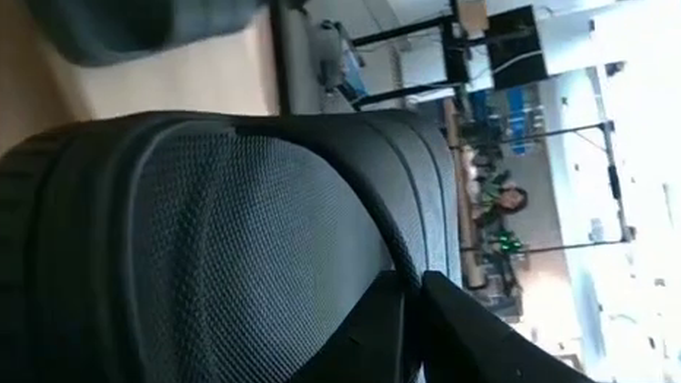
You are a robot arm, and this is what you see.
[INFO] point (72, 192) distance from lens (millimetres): 86
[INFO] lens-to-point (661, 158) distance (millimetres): 4214
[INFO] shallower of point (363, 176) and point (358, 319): point (358, 319)
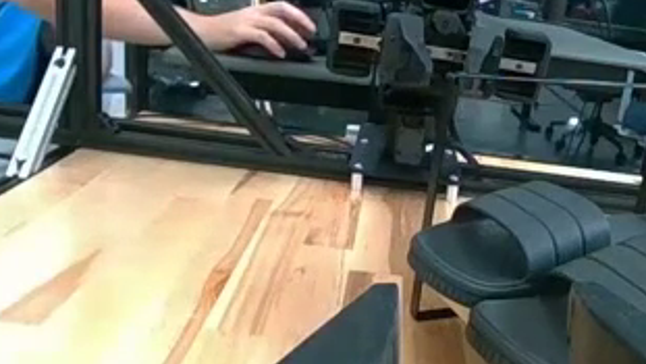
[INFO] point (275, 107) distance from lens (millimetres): 1061
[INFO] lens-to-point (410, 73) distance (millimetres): 569
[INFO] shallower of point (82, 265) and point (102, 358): point (102, 358)
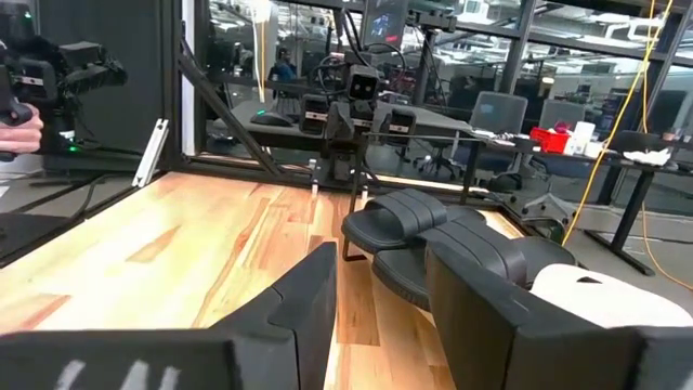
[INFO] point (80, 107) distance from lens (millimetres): 738
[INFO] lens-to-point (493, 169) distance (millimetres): 3409
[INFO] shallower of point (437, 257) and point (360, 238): point (437, 257)
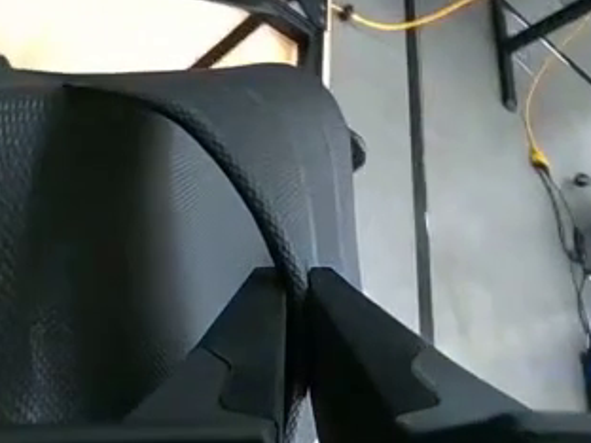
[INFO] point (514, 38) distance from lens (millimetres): 3254
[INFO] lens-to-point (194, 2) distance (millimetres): 554
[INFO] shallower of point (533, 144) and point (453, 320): point (453, 320)
